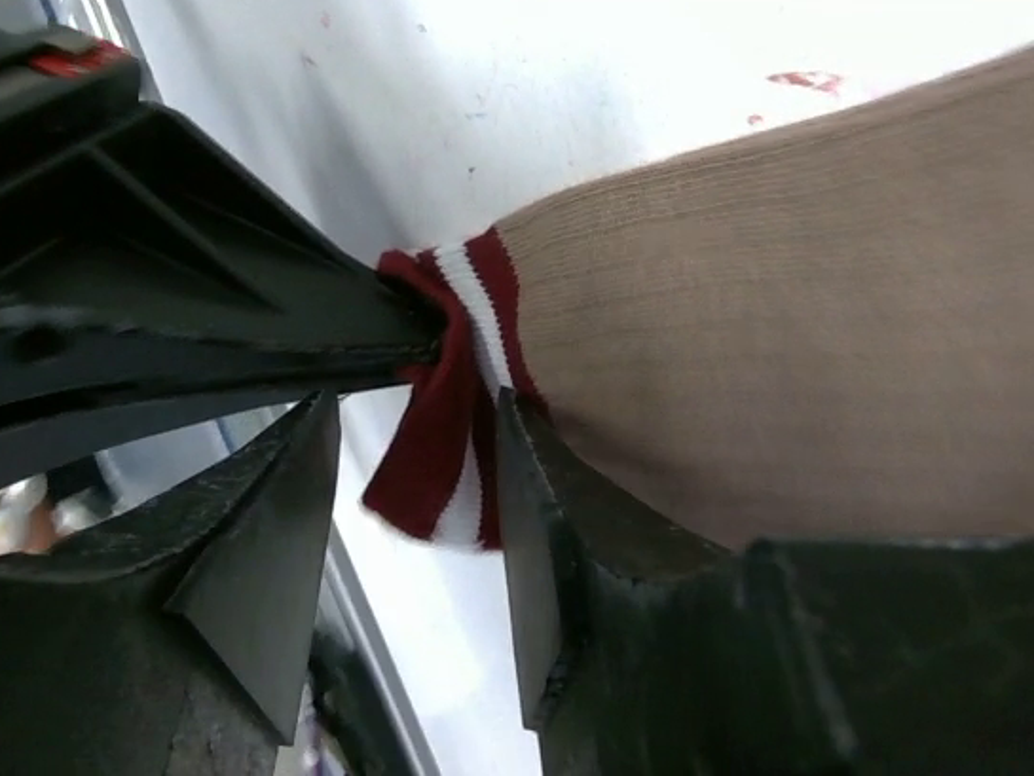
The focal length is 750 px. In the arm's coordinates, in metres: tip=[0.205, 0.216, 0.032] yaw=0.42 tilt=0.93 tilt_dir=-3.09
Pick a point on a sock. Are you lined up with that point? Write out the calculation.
Sock: pixel (775, 325)
Going straight down, the gripper lands at: (472, 380)
Error right in the image ~ 0.056 m
Error up in the image ~ 0.040 m
Image right, in the arm's axes = (cos(yaw), sin(yaw)) = (cos(0.42), sin(0.42)) = (0.913, 0.408)
Image up, in the arm's axes = (-sin(yaw), cos(yaw)) = (-0.408, 0.913)
Move = error right * image right + error up * image up = 0.056 * (0.913, 0.408) + 0.040 * (-0.408, 0.913) = (0.035, 0.059) m
Goal = tip + move = (0.205, 0.216) + (0.035, 0.059) = (0.240, 0.275) m
Distance to move = sqrt(0.035**2 + 0.059**2) = 0.069 m
Lined up (within 0.02 m)? 0.069 >= 0.02, so no
